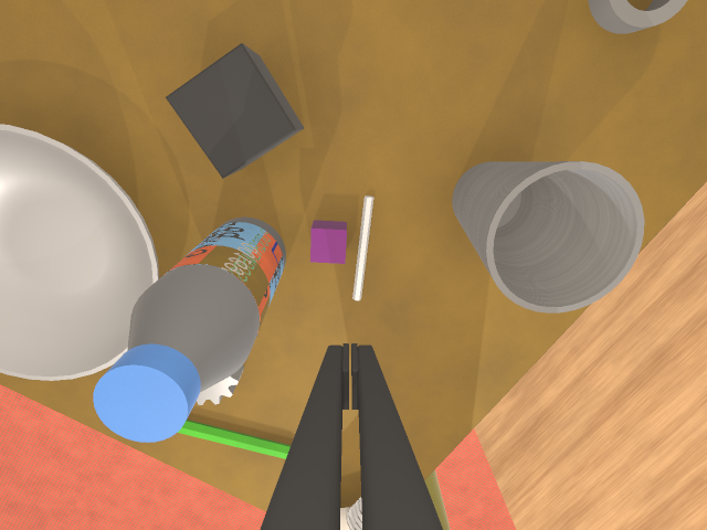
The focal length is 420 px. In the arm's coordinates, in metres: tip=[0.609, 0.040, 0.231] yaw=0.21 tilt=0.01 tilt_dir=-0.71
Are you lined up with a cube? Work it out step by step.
Cube: pixel (328, 242)
Going straight down, the gripper lands at: (347, 233)
Error right in the picture ≈ -0.012 m
Error up in the picture ≈ 0.001 m
Picture right, in the arm's axes = (cos(yaw), sin(yaw)) = (cos(0.21), sin(0.21)) = (0.978, 0.208)
Picture up, in the arm's axes = (-sin(yaw), cos(yaw)) = (-0.208, 0.978)
Move = error right × picture right + error up × picture up = -0.012 × (0.978, 0.208) + 0.001 × (-0.208, 0.978) = (-0.012, -0.002) m
Target = tip + move = (0.609, 0.040) + (-0.012, -0.002) = (0.597, 0.038) m
Length of the move = √((-0.012)² + (-0.002)²) = 0.012 m
Lined up (within 0.02 m)? 0.012 < 0.02, so yes
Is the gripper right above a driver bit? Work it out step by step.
Driver bit: pixel (362, 246)
Going straight down, the gripper lands at: (347, 233)
Error right in the picture ≈ 0.010 m
Error up in the picture ≈ -0.007 m
Picture right, in the arm's axes = (cos(yaw), sin(yaw)) = (cos(0.21), sin(0.21)) = (0.978, 0.208)
Picture up, in the arm's axes = (-sin(yaw), cos(yaw)) = (-0.208, 0.978)
Move = error right × picture right + error up × picture up = 0.010 × (0.978, 0.208) + (-0.007) × (-0.208, 0.978) = (0.011, -0.005) m
Target = tip + move = (0.609, 0.040) + (0.011, -0.005) = (0.620, 0.035) m
Length of the move = √(0.011² + (-0.005)²) = 0.012 m
Lined up (within 0.02 m)? 0.012 < 0.02, so yes
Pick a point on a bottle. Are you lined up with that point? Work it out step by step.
Bottle: pixel (191, 330)
Going straight down, the gripper lands at: (347, 233)
Error right in the picture ≈ -0.058 m
Error up in the picture ≈ -0.001 m
Picture right, in the arm's axes = (cos(yaw), sin(yaw)) = (cos(0.21), sin(0.21)) = (0.978, 0.208)
Picture up, in the arm's axes = (-sin(yaw), cos(yaw)) = (-0.208, 0.978)
Move = error right × picture right + error up × picture up = -0.058 × (0.978, 0.208) + (-0.001) × (-0.208, 0.978) = (-0.057, -0.013) m
Target = tip + move = (0.609, 0.040) + (-0.057, -0.013) = (0.552, 0.027) m
Length of the move = √((-0.057)² + (-0.013)²) = 0.058 m
Lined up (within 0.02 m)? 0.058 ≥ 0.02, so no
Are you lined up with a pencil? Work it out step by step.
Pencil: pixel (234, 438)
Going straight down, the gripper lands at: (347, 233)
Error right in the picture ≈ -0.088 m
Error up in the picture ≈ -0.160 m
Picture right, in the arm's axes = (cos(yaw), sin(yaw)) = (cos(0.21), sin(0.21)) = (0.978, 0.208)
Picture up, in the arm's axes = (-sin(yaw), cos(yaw)) = (-0.208, 0.978)
Move = error right × picture right + error up × picture up = -0.088 × (0.978, 0.208) + (-0.160) × (-0.208, 0.978) = (-0.053, -0.175) m
Target = tip + move = (0.609, 0.040) + (-0.053, -0.175) = (0.556, -0.135) m
Length of the move = √((-0.053)² + (-0.175)²) = 0.183 m
Lined up (within 0.02 m)? 0.183 ≥ 0.02, so no
